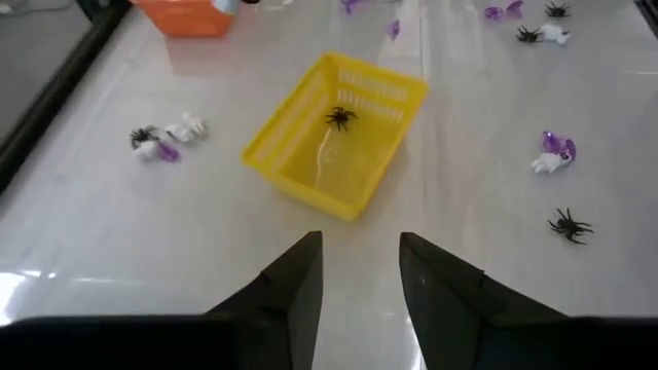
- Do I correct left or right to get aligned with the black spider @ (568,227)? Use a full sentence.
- Relative to my fingers, the black spider @ (568,227) is on my right.
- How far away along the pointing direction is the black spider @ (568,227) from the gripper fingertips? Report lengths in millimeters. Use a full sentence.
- The gripper's remaining advance to be level with the black spider @ (568,227) is 163 mm.
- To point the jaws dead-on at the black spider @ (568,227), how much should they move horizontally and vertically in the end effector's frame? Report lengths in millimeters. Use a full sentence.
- To center the black spider @ (568,227) on the tool axis, the gripper moves 195 mm to the right and 75 mm down.
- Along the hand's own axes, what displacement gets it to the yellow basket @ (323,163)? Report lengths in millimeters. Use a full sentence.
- The fingertips will meet the yellow basket @ (323,163) after a gripper-frame move of 20 mm to the left, 35 mm down and 224 mm forward.
